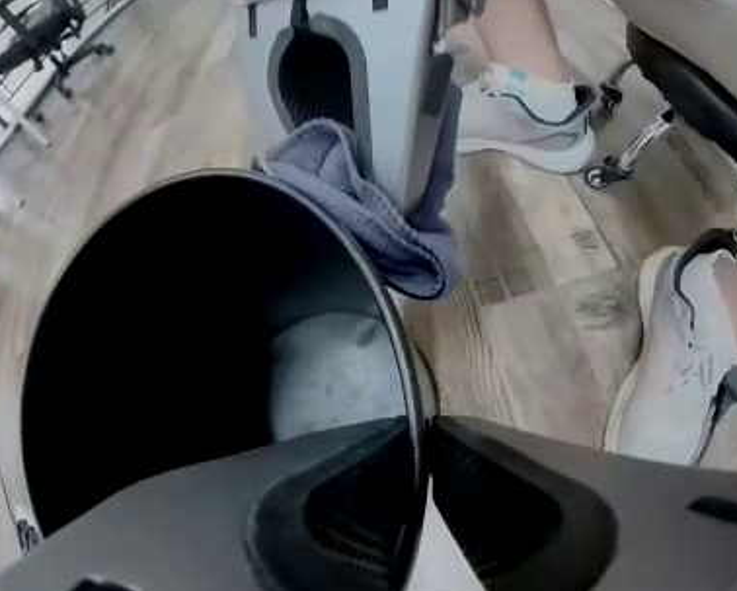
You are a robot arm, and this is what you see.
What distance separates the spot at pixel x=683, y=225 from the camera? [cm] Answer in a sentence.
I'd estimate 28 cm.
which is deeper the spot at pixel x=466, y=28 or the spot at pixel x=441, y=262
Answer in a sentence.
My answer is the spot at pixel x=466, y=28.
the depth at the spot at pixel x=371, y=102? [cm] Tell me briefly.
Somewhere near 9 cm.
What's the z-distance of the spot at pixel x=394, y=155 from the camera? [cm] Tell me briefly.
10 cm.
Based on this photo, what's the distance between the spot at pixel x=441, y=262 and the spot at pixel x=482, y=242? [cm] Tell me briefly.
About 26 cm, straight-line.
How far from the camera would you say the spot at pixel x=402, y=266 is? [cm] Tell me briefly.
About 13 cm from the camera.
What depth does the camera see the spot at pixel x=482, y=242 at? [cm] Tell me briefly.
Somewhere near 34 cm.
